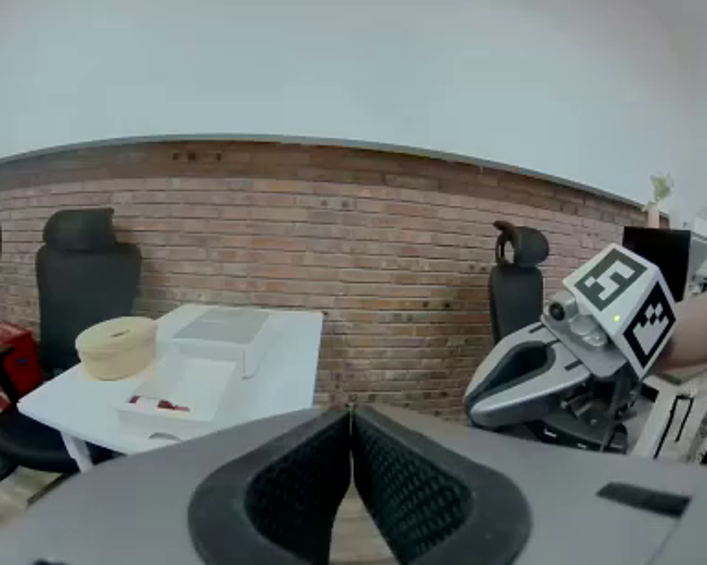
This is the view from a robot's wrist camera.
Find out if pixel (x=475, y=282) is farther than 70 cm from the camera Yes
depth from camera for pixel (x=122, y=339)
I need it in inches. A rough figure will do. It's about 20 in away.
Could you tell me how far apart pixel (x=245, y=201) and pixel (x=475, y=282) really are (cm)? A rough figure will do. Estimated: 109 cm.
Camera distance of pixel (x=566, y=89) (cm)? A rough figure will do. Maybe 100 cm.
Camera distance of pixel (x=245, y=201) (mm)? Approximately 1060 mm.
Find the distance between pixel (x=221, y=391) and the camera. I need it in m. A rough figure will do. It's 0.53 m away.
